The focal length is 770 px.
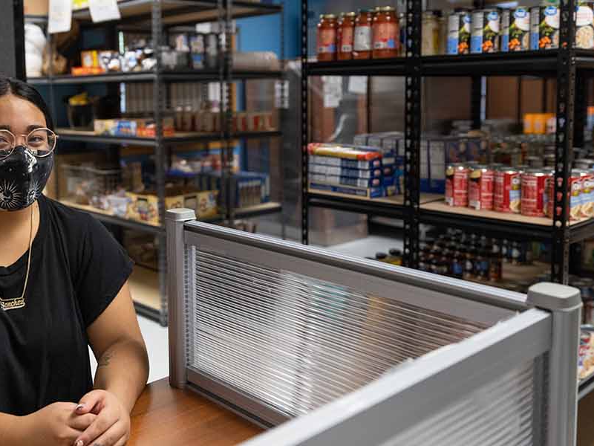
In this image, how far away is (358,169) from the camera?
291 cm

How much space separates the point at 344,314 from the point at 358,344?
0.06 m

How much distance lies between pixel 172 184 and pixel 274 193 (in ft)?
4.14

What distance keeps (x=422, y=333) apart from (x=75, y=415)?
57 centimetres

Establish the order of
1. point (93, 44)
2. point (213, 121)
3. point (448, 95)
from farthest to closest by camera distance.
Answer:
point (448, 95) → point (93, 44) → point (213, 121)

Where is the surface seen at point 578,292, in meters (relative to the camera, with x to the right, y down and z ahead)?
(0.37, 0.09, 1.06)

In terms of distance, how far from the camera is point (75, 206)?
5086 mm

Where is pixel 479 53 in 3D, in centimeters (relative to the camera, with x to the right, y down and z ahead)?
(57, -53, 251)

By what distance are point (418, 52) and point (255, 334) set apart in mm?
1485

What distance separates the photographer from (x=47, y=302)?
151 centimetres

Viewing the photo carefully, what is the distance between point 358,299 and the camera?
4.32 ft

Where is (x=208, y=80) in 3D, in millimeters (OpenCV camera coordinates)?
(-522, -837, 4529)

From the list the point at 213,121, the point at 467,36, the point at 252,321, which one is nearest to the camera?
the point at 252,321

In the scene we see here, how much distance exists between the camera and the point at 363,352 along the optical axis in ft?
4.41

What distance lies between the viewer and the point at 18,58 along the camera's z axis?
2244mm

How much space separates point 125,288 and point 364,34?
1546 mm

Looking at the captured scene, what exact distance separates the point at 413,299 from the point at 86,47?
4.89m

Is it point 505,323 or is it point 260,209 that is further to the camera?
point 260,209

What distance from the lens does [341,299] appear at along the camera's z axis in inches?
53.3

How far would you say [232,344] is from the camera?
155 cm

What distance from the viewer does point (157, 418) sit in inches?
58.6

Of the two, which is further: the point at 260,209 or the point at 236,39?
the point at 236,39
